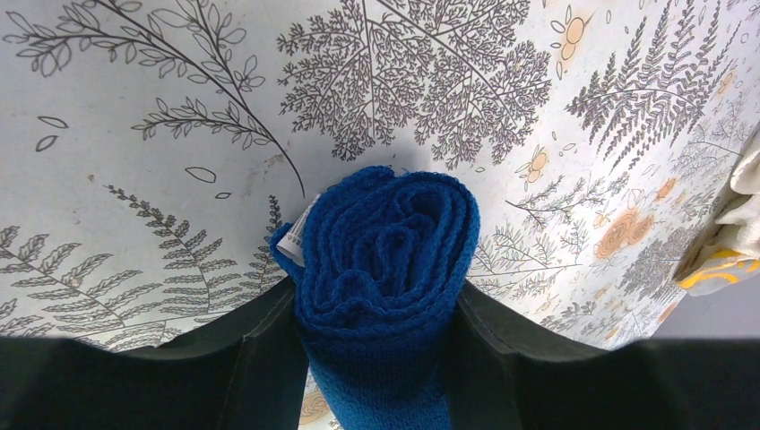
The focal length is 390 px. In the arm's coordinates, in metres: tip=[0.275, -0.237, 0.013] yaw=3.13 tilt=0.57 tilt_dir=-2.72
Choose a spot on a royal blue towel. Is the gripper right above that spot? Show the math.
Royal blue towel: at (392, 226)
Spot straight below the gripper: (359, 249)
Offset right in the image ≈ -0.001 m
Offset up in the image ≈ 0.032 m
Image right, in the arm's axes = (cos(yaw), sin(yaw)) = (cos(3.13), sin(3.13)) = (-1.000, 0.012)
Image up, in the arm's axes = (-sin(yaw), cos(yaw)) = (-0.012, -1.000)
Move = offset right × image right + offset up × image up = -0.001 × (-1.000, 0.012) + 0.032 × (-0.012, -1.000) = (0.001, -0.032) m
Goal = tip + move = (0.275, -0.237) + (0.001, -0.032) = (0.276, -0.269) m
Length of the move = √(0.001² + (-0.032)²) = 0.032 m
Lined up (within 0.02 m)? 0.032 ≥ 0.02, so no
